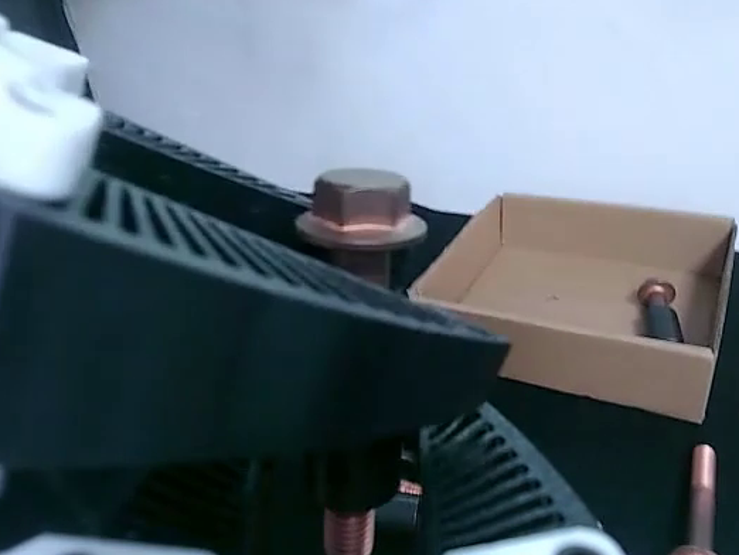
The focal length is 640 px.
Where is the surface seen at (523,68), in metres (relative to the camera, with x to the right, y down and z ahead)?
(0.111, -0.152, 0.464)

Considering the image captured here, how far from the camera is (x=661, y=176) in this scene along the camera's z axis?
1.488 feet

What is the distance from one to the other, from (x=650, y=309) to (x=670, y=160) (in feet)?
0.436

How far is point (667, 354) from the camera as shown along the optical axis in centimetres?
29.1

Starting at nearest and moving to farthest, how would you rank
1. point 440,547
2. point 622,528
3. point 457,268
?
point 440,547 → point 622,528 → point 457,268

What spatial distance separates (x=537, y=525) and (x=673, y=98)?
41.6 centimetres

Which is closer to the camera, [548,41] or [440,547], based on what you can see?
[440,547]

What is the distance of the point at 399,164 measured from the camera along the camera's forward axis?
549 millimetres

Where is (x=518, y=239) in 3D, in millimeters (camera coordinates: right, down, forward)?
(112, -28, 481)

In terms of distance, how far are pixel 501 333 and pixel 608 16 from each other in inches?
9.48

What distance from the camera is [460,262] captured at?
429mm

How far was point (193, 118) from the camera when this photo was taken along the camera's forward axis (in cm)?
63.4

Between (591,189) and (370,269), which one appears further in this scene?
(591,189)

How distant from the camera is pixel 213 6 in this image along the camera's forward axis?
0.565 metres

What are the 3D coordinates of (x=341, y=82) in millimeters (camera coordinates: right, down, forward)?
(-23, -164, 539)

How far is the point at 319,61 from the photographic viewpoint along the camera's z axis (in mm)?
540

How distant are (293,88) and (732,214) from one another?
1.179ft

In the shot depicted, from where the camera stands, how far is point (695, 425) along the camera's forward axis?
0.299 meters

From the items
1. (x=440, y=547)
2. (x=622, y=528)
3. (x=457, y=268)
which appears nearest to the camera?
(x=440, y=547)

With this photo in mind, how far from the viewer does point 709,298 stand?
39.7cm

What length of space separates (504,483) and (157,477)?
0.048 metres

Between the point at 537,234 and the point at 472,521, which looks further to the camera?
the point at 537,234

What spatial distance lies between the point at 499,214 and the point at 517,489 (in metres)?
0.405
